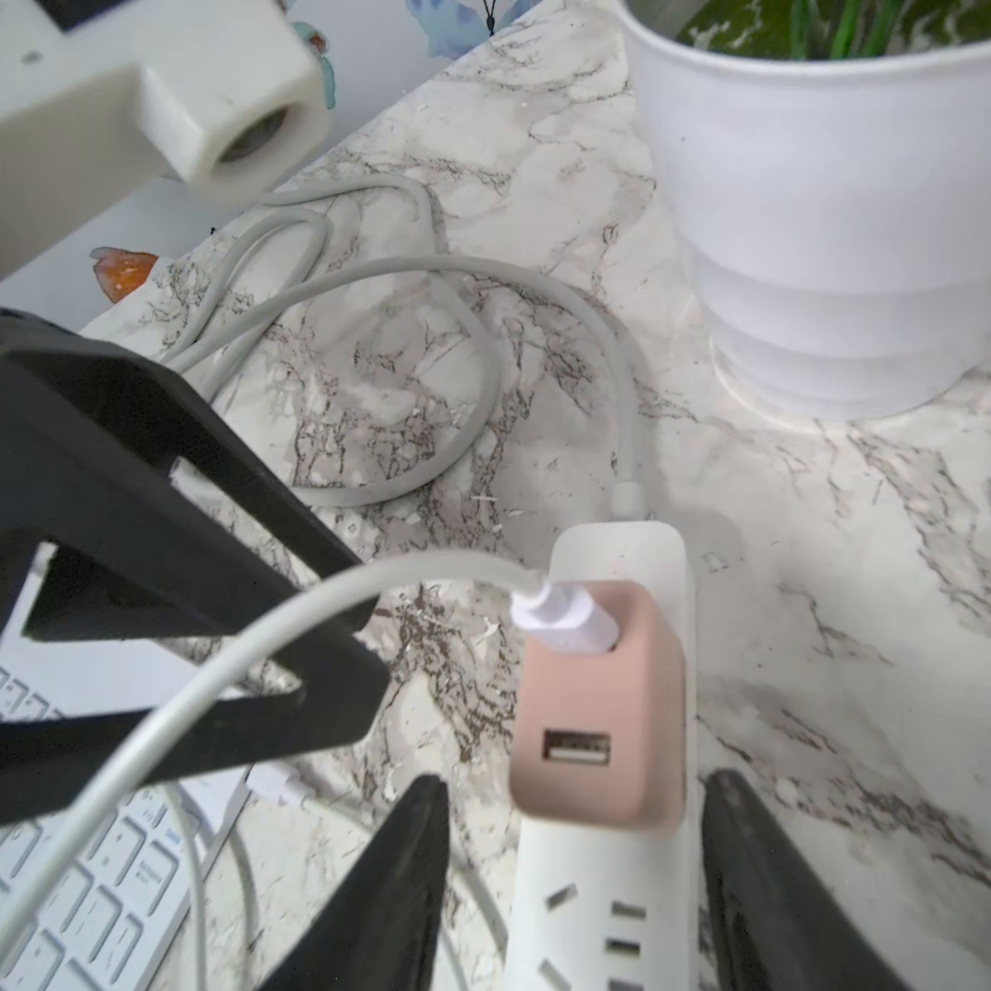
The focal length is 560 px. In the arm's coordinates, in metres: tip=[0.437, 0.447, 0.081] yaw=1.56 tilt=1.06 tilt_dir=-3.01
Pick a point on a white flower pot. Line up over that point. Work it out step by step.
White flower pot: pixel (879, 215)
Going straight down, the gripper lands at: (564, 808)
Offset right in the picture ≈ 0.071 m
Offset up in the picture ≈ 0.094 m
Picture right, in the arm's axes = (cos(yaw), sin(yaw)) = (cos(1.56), sin(1.56)) = (0.011, 1.000)
Picture up, in the arm's axes = (-sin(yaw), cos(yaw)) = (-1.000, 0.011)
Move = offset right × picture right + offset up × picture up = 0.071 × (0.011, 1.000) + 0.094 × (-1.000, 0.011) = (-0.093, 0.072) m
Goal = tip + move = (0.437, 0.447) + (-0.093, 0.072) = (0.344, 0.519) m
Length of the move = √((-0.093)² + 0.072²) = 0.118 m
Lined up to begin with (within 0.02 m)? 0.118 ≥ 0.02, so no
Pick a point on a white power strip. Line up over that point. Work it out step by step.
White power strip: pixel (613, 901)
Going straight down, the gripper lands at: (564, 808)
Offset right in the picture ≈ 0.000 m
Offset up in the picture ≈ -0.013 m
Picture right, in the arm's axes = (cos(yaw), sin(yaw)) = (cos(1.56), sin(1.56)) = (0.011, 1.000)
Picture up, in the arm's axes = (-sin(yaw), cos(yaw)) = (-1.000, 0.011)
Move = offset right × picture right + offset up × picture up = 0.000 × (0.011, 1.000) + (-0.013) × (-1.000, 0.011) = (0.013, 0.000) m
Goal = tip + move = (0.437, 0.447) + (0.013, 0.000) = (0.450, 0.447) m
Length of the move = √(0.013² + 0.000²) = 0.013 m
Lined up to begin with (within 0.02 m)? 0.013 < 0.02, so yes
